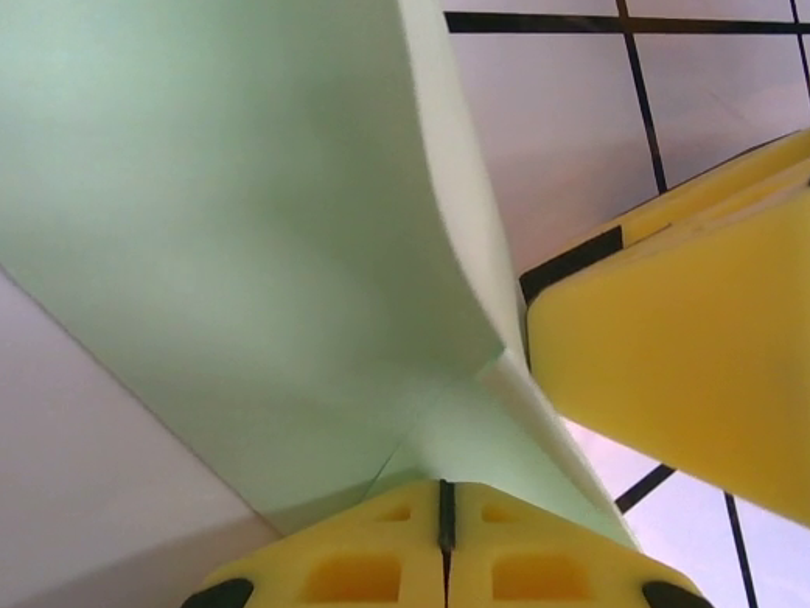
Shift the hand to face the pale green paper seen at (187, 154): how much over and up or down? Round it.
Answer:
3cm left, 5cm up
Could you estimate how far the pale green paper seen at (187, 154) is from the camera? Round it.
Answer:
8cm
